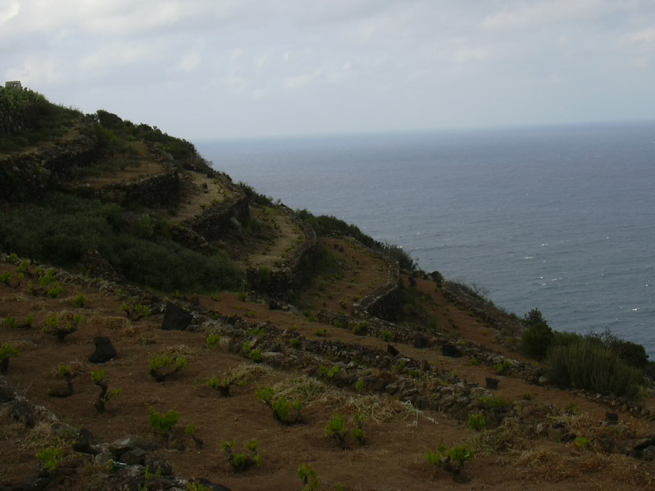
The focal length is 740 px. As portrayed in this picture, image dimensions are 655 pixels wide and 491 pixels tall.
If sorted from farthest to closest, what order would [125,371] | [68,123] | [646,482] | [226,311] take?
[68,123]
[226,311]
[125,371]
[646,482]

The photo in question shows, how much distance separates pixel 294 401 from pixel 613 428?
3495 mm

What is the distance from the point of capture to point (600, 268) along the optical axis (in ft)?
184

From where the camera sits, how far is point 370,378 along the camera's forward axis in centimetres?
969

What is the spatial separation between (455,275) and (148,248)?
38.7 metres

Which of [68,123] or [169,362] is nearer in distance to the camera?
[169,362]

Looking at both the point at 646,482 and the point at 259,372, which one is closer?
the point at 646,482

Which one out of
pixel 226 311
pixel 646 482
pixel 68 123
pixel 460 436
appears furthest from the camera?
pixel 68 123

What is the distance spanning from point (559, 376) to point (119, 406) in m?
7.39

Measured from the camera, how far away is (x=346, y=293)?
25828 mm

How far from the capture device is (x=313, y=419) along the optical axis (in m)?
8.31

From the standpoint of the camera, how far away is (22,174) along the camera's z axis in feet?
70.8

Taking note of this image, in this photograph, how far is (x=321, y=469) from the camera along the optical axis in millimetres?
6871

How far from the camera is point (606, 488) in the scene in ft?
21.3

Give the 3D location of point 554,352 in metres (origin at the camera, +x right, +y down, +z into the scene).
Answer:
(4.15, 1.96, 13.58)

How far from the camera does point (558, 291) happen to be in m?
49.4

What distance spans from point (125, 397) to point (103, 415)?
23.2 inches

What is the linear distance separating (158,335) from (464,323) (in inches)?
718

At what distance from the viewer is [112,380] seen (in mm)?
9266

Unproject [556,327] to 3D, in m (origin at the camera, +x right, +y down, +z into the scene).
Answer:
(12.25, 4.39, 39.59)

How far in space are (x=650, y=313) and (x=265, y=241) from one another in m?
26.1

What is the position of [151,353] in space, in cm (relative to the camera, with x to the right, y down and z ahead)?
(-247, 152, 1043)

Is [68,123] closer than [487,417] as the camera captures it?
No
